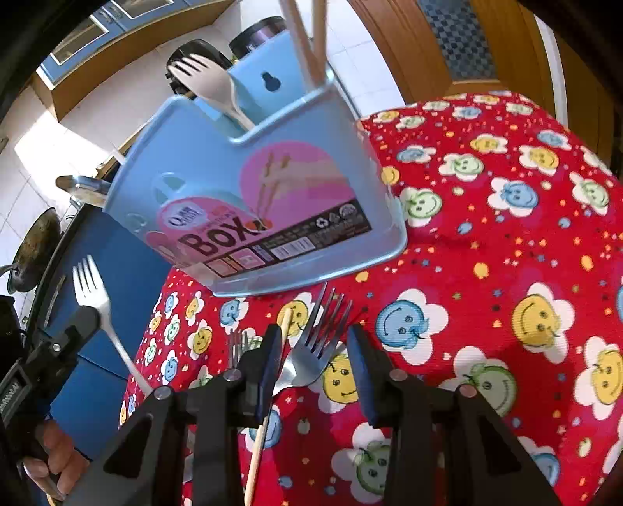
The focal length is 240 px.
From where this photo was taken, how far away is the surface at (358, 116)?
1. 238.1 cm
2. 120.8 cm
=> 2.
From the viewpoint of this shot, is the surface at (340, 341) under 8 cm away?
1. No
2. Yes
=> 1.
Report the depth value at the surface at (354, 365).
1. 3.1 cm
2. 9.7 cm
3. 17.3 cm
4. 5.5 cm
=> 2.
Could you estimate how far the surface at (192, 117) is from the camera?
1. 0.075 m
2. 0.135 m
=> 1.
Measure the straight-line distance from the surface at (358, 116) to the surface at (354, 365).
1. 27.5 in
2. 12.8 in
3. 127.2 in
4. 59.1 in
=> 4.
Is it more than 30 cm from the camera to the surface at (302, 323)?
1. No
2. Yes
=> 1.
